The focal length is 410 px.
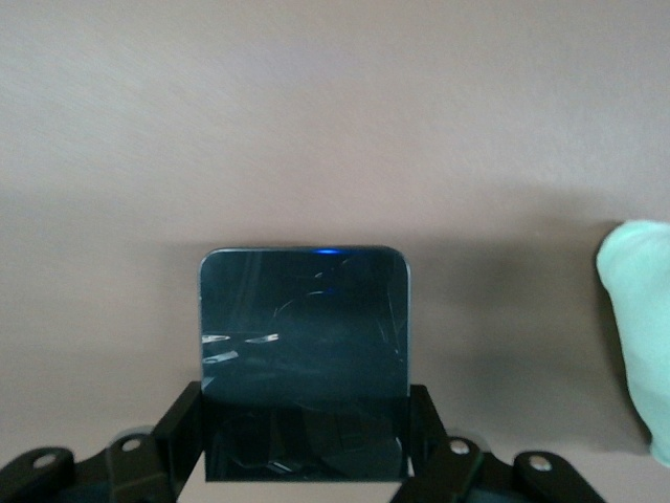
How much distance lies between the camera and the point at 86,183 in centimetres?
17.5

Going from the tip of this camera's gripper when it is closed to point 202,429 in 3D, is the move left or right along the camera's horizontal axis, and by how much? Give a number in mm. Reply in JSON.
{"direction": "left", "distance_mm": 38}

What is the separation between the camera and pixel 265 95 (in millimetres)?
177

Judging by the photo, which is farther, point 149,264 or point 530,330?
point 530,330

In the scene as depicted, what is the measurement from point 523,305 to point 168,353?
7.00 inches

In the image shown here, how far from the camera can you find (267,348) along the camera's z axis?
14.3 cm

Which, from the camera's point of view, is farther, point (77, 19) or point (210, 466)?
point (77, 19)

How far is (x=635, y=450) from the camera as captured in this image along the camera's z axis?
0.229 m

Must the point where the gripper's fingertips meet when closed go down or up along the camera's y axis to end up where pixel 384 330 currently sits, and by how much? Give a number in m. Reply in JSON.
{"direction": "up", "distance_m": 0.033}

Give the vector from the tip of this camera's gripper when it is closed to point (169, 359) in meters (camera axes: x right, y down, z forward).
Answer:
(-0.069, -0.009, 0.028)

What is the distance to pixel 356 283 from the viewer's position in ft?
0.466

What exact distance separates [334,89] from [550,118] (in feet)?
0.342

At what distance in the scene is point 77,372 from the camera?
0.188m

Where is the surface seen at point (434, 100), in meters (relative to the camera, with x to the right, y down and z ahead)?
(0.045, -0.070, 0.185)

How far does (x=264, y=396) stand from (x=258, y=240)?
73 millimetres

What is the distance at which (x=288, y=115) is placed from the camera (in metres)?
0.180

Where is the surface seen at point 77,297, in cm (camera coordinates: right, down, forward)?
(-11.8, 2.0, 18.2)

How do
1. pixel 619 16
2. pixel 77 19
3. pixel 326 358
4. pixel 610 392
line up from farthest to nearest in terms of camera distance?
pixel 610 392 > pixel 619 16 > pixel 77 19 > pixel 326 358

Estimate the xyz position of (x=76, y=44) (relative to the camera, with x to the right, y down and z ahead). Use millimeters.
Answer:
(-108, -86, 166)

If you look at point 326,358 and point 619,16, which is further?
point 619,16

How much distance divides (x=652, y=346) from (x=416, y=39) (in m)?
0.168

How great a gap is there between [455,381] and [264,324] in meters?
0.118

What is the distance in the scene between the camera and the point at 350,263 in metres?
0.142

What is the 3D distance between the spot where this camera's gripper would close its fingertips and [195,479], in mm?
91

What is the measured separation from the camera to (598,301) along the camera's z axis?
0.211m

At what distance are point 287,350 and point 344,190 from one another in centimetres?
8.0

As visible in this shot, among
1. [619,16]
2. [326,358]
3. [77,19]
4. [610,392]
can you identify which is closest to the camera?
[326,358]
